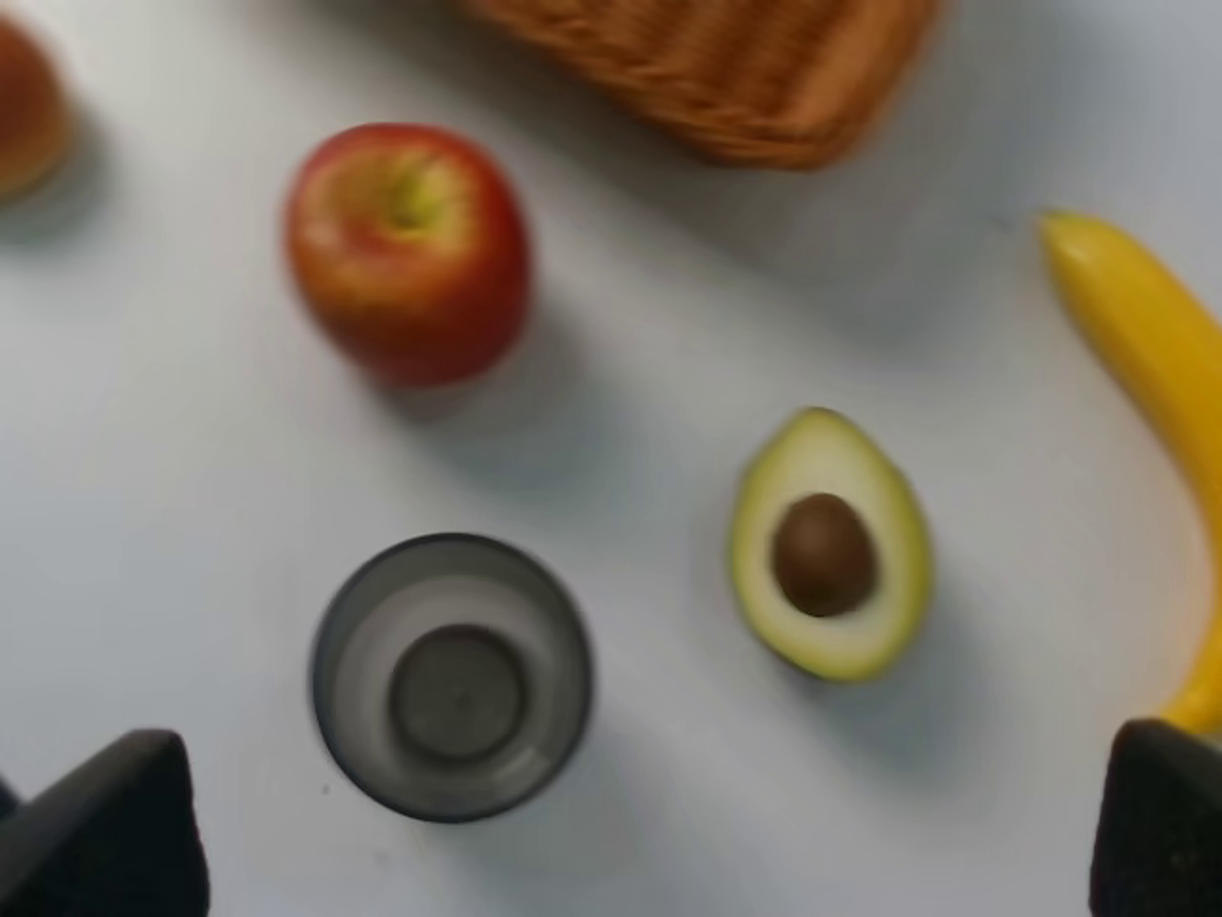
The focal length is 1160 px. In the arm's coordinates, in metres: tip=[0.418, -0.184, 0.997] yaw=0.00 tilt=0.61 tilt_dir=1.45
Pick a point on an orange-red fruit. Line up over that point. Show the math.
Orange-red fruit: at (27, 106)
Where the gripper would land: (523, 724)
Error right in the picture ≈ -0.161 m
Error up in the picture ≈ 0.192 m
Picture right, in the arm's axes = (cos(yaw), sin(yaw)) = (cos(0.00), sin(0.00)) = (1.000, 0.000)
Picture up, in the arm's axes = (-sin(yaw), cos(yaw)) = (0.000, 1.000)
Move = error right × picture right + error up × picture up = -0.161 × (1.000, 0.000) + 0.192 × (0.000, 1.000) = (-0.161, 0.192) m
New position = tip + move = (0.418, -0.184) + (-0.161, 0.192) = (0.257, 0.008) m
Distance to move = √((-0.161)² + 0.192²) = 0.251 m
Already lined up (within 0.02 m)? 0.251 ≥ 0.02, so no
